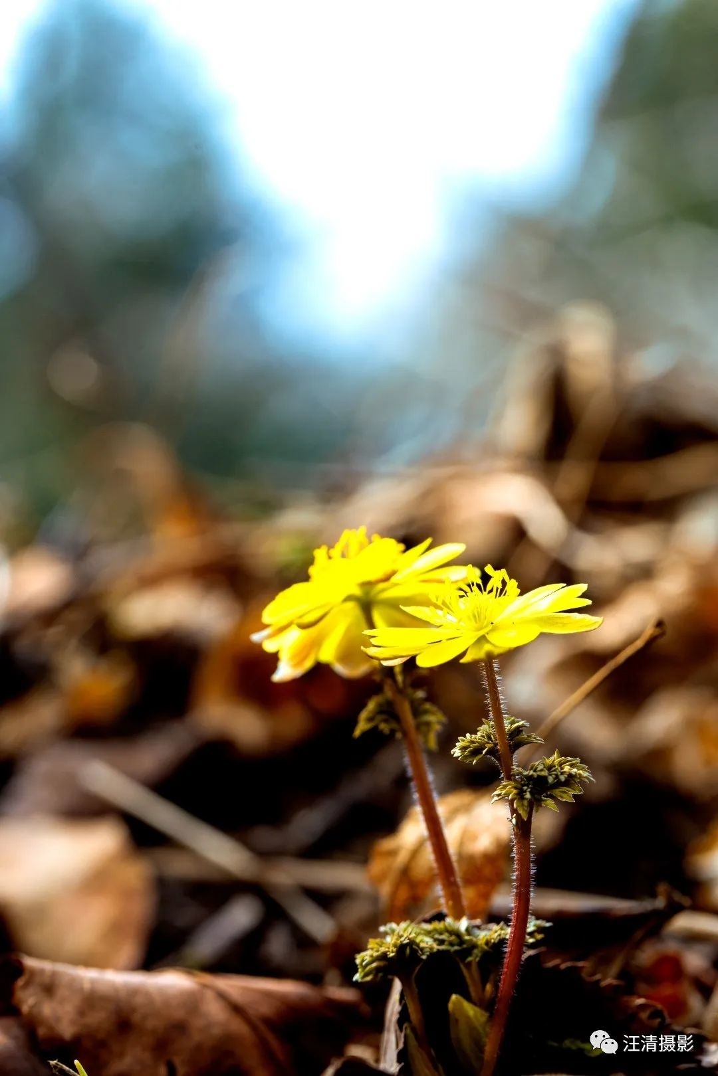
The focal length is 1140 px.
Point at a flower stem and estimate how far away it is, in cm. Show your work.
Location: (427, 801)
Endpoints: (394, 673), (459, 917)
Span in pixels = √((459 − 394)² + (917 − 673)²) = 253 px
Actual span ≈ 4.4 cm
Depth = focal length × actual span / span in pixels = 1140 × 4.4 / 253 = 19.8 cm
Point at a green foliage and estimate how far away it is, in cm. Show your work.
Location: (434, 940)
Endpoints: (356, 958), (546, 926)
Span in pixels = √((546 − 356)² + (958 − 926)²) = 193 px
Actual span ≈ 3.1 cm
Depth = focal length × actual span / span in pixels = 1140 × 3.1 / 193 = 18.3 cm
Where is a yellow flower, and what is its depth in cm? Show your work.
Location: (481, 620)
Endpoints: (367, 648), (587, 598)
Span in pixels = √((587 − 367)² + (648 − 598)²) = 226 px
Actual span ≈ 3.3 cm
Depth = focal length × actual span / span in pixels = 1140 × 3.3 / 226 = 16.6 cm
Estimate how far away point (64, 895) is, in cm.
29.1
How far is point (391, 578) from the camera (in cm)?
19.2
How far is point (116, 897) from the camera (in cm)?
29.9
